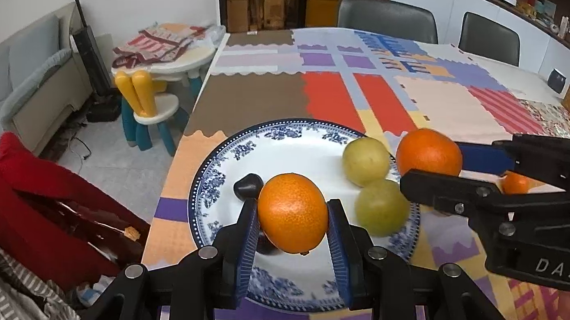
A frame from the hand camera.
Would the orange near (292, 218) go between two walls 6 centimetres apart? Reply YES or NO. YES
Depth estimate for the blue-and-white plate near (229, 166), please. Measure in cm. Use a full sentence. Relative to the camera, the blue-and-white plate near (229, 166) sits at a depth of 25.3 centimetres.
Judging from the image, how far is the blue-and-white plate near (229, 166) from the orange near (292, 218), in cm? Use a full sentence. Measured in 3D, the distance from the blue-and-white plate near (229, 166) to the orange near (292, 218) is 16.8 centimetres.
